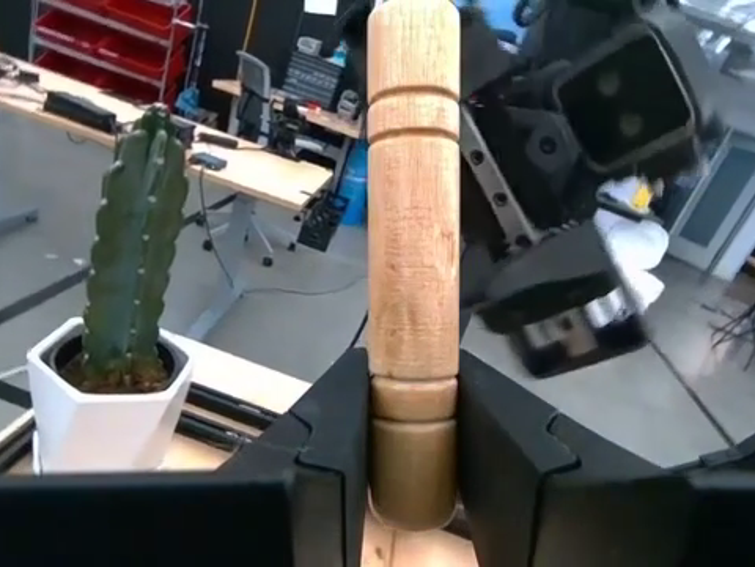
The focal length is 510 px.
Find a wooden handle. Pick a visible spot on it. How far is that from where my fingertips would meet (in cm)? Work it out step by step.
Where the fingertips would meet: at (410, 377), depth ≈ 11.0 cm
Wooden handle: at (412, 123), depth ≈ 8.6 cm
Forward = object depth - fingertip depth = 8.6 - 11.0 = -2.4 cm
Right of the fingertips ≈ -0.2 cm
Down from the fingertips ≈ -4.7 cm
Straight-line distance = √(forward² + right² + down²) = √((-2.4)² + (-0.2)² + (-4.7)²) = 5.3 cm
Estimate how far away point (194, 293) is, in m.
2.490
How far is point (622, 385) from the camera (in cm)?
327.2
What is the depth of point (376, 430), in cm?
8.9
